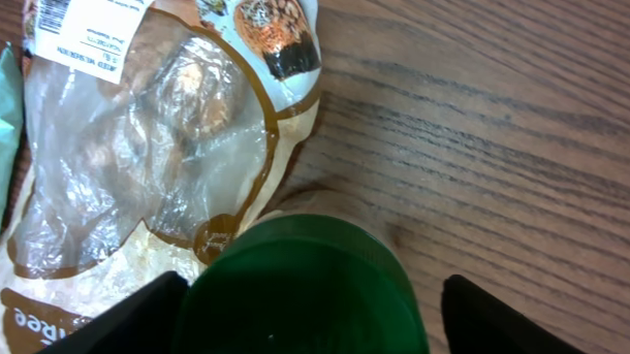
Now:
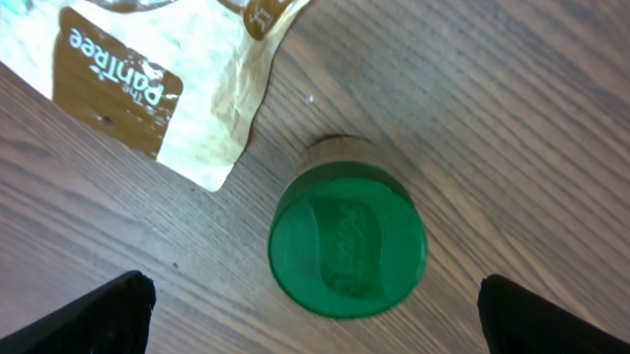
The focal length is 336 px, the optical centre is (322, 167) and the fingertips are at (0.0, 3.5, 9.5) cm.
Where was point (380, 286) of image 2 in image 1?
out of view
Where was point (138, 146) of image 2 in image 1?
out of view
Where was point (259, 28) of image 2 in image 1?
[217, 251]
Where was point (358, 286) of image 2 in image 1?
out of view
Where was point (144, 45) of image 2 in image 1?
[89, 306]
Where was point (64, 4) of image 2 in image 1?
[3, 286]
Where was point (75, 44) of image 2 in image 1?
[21, 322]
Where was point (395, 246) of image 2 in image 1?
out of view
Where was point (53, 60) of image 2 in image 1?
[5, 338]
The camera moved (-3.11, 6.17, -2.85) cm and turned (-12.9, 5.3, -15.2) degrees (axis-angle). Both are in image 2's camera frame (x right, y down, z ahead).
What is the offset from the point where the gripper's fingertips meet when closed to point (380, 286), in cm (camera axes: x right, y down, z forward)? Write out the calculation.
In image 1: out of view, so can't triangulate
Estimated depth ≈ 13.8 cm
Right of the camera = (x - centre x) · depth / focal length = (380 - 322) · 13.8 / 336 = 2.4 cm
Down from the camera = (y - centre y) · depth / focal length = (286 - 167) · 13.8 / 336 = 4.9 cm
From the fingertips = (right, down, depth) - fingertips = (2.4, 4.9, 13.8) - (0.0, 3.5, 9.5) = (2.4, 1.4, 4.3) cm
Between the fingers? no
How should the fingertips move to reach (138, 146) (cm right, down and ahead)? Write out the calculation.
In image 1: out of view, so can't triangulate
Estimated depth ≈ 20.7 cm
Right of the camera = (x - centre x) · depth / focal length = (138 - 322) · 20.7 / 336 = -11.3 cm
Down from the camera = (y - centre y) · depth / focal length = (146 - 167) · 20.7 / 336 = -1.3 cm
From the fingertips = (right, down, depth) - fingertips = (-11.3, -1.3, 20.7) - (0.0, 3.5, 9.5) = (-11.3, -4.8, 11.2) cm
Between the fingers? no
